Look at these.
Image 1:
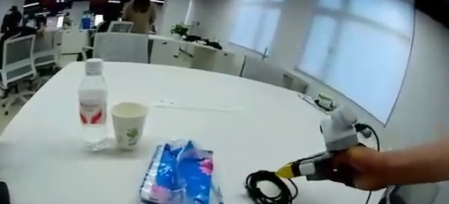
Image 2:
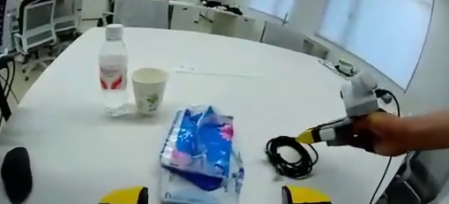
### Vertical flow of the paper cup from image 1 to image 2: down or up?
up

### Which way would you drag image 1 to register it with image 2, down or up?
up

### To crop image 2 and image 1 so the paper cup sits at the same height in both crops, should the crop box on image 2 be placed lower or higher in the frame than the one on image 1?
higher

